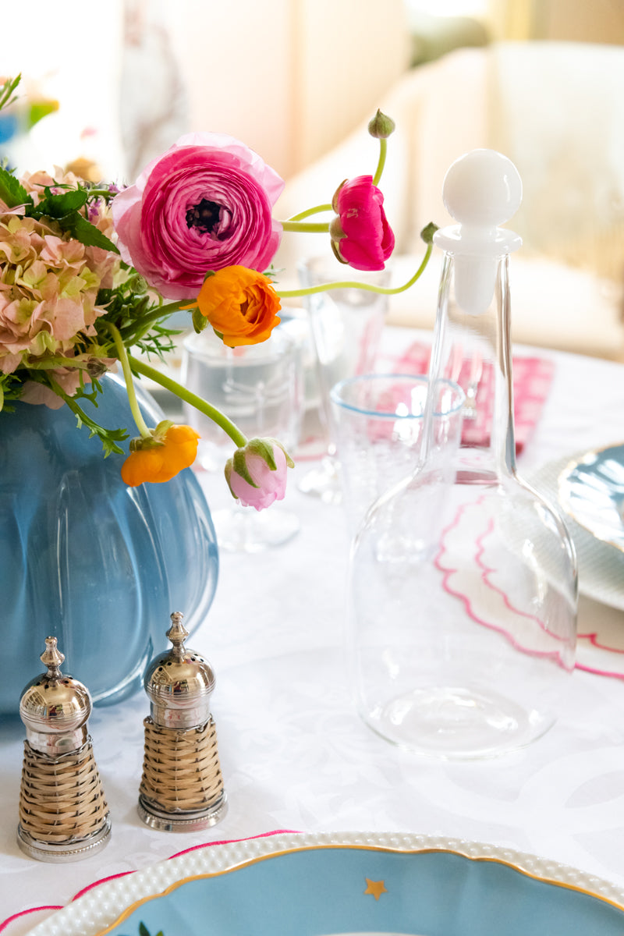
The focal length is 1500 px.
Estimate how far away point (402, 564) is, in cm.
73.0
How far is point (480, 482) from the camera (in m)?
0.708
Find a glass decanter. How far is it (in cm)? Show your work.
Location: (464, 529)
Edges: (455, 753), (483, 150)
Apparent size = sqrt((483 - 455)**2 + (753 - 150)**2) = 604 px
Physical size ~ 28.5 cm
Depth = focal length * physical size / apparent size = 1500 * 28.5 / 604 = 70.8 cm
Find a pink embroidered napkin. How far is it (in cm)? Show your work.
Location: (523, 391)
Edges: (392, 363), (542, 406)
Apparent size = sqrt((542 - 392)**2 + (406 - 363)**2) = 156 px
Physical size ~ 11.2 cm
Depth = focal length * physical size / apparent size = 1500 * 11.2 / 156 = 107.7 cm
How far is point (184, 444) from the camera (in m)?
0.617
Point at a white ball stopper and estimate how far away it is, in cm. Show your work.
Location: (478, 223)
Edges: (470, 314), (486, 150)
Apparent size = sqrt((486 - 470)**2 + (314 - 150)**2) = 165 px
Physical size ~ 7.2 cm
Depth = focal length * physical size / apparent size = 1500 * 7.2 / 165 = 65.5 cm
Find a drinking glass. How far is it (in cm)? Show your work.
Location: (339, 346)
Edges: (323, 500), (347, 267)
Apparent size = sqrt((347 - 323)**2 + (500 - 267)**2) = 234 px
Physical size ~ 14.4 cm
Depth = focal length * physical size / apparent size = 1500 * 14.4 / 234 = 92.3 cm
